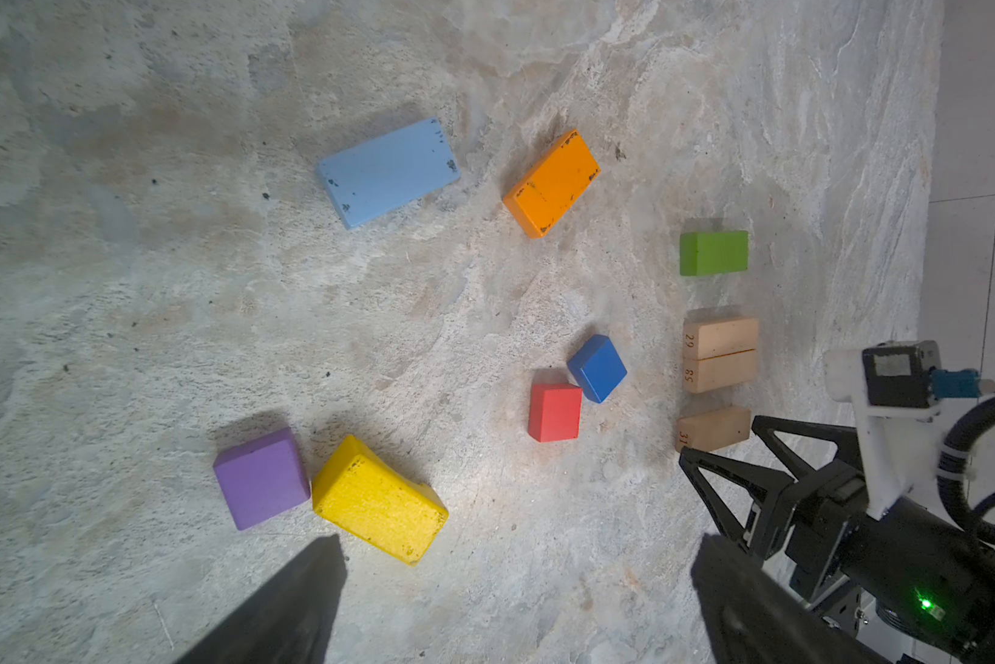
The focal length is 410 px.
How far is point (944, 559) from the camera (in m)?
0.211
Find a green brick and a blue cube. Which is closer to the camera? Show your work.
Green brick: at (712, 252), depth ≈ 30.4 cm
Blue cube: at (595, 366), depth ≈ 26.1 cm
Comparison: 26.1 < 30.4
Answer: blue cube
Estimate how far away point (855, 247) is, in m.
0.435
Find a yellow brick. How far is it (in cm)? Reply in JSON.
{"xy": [388, 510], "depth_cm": 19.1}
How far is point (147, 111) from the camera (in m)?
0.158
